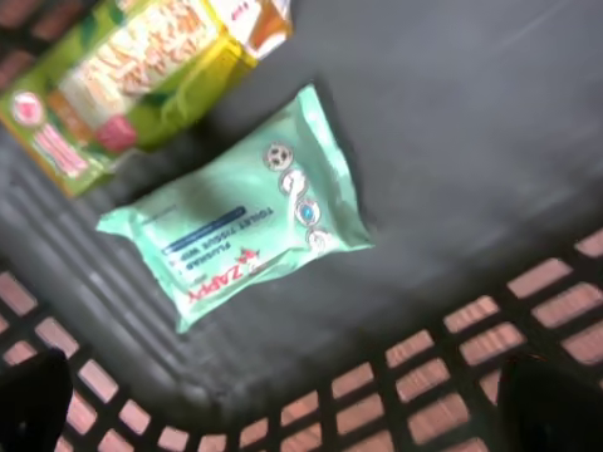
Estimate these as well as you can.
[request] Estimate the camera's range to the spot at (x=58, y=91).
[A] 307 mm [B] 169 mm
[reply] [B]
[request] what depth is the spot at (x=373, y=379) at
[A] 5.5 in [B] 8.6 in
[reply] [B]
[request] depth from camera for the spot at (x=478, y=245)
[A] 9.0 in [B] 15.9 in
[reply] [A]
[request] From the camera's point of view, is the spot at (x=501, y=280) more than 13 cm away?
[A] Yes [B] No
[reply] [A]
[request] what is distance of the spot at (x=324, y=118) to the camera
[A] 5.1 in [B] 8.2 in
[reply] [B]
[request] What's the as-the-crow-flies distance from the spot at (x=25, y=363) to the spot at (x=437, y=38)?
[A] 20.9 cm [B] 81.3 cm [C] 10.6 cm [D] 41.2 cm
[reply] [A]
